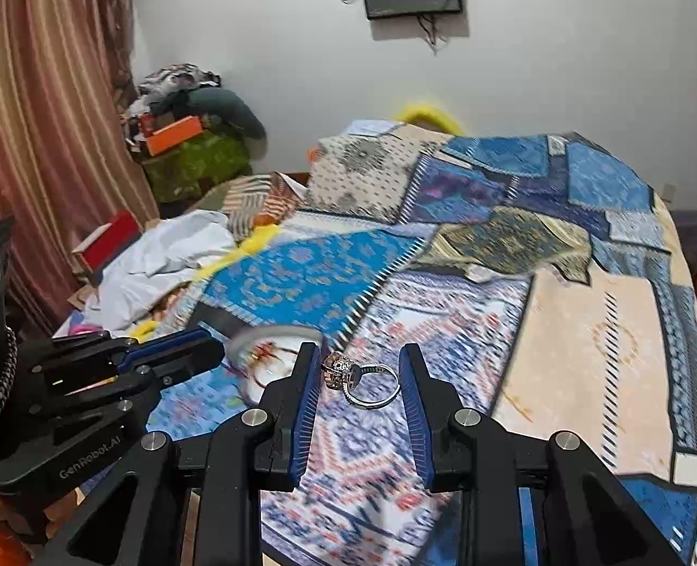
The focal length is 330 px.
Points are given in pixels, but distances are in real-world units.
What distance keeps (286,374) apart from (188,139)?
4.874ft

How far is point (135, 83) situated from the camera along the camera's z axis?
1.541 m

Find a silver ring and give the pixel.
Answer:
(366, 380)

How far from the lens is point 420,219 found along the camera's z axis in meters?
0.605

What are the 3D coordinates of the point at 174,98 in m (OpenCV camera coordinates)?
(-0.849, -0.880, 1.282)

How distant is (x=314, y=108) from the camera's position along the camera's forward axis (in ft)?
4.886

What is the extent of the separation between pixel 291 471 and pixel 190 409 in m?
0.280

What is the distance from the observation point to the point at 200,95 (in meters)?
1.334

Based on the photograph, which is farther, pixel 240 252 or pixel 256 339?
pixel 240 252

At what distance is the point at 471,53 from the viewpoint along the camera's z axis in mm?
1060

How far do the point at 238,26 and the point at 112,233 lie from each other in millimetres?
1203

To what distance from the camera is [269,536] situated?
6.06 inches

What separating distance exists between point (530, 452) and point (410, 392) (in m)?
0.040

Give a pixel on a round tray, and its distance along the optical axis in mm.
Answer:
[268,342], 324 mm

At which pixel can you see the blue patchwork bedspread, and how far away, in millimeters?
(610, 326), 259 millimeters

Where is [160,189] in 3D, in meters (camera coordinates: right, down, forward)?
(-1.033, -0.503, 1.577)

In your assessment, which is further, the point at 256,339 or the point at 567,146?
the point at 567,146

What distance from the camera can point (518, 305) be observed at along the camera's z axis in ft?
0.911

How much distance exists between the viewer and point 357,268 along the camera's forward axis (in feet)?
1.397
